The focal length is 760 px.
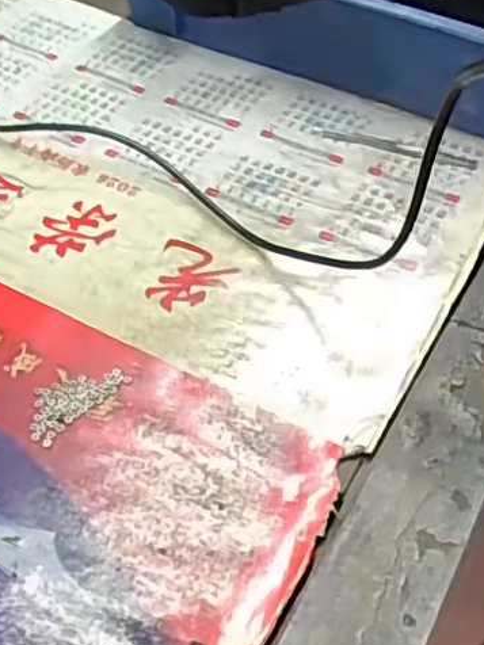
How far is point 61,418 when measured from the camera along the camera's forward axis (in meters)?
0.377

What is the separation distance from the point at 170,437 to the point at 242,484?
1.73 inches

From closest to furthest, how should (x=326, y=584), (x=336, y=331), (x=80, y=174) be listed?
(x=326, y=584) → (x=336, y=331) → (x=80, y=174)

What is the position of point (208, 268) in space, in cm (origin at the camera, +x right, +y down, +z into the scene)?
(-2.0, -3.1, 44.3)

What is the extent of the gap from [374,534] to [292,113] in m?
0.316

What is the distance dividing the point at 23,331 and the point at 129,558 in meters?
0.148

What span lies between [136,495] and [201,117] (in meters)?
0.295

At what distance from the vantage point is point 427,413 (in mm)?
379

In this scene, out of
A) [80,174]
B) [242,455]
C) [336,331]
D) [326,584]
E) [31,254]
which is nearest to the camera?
[326,584]

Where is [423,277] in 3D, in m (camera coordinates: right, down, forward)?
(0.105, -0.026, 0.437)

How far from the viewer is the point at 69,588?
32.0cm

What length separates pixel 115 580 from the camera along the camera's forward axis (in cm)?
32.2

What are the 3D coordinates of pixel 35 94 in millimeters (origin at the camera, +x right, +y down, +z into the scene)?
(-149, -165, 553)

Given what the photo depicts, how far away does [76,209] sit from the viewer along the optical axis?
47.7 cm

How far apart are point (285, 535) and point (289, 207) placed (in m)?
0.219

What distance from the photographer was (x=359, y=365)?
0.398 m

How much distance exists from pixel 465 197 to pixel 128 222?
0.699ft

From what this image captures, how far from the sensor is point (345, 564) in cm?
32.9

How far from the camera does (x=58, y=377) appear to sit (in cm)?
39.5

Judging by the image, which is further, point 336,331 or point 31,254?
point 31,254

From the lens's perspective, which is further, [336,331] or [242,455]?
[336,331]

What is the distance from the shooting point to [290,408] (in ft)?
1.246
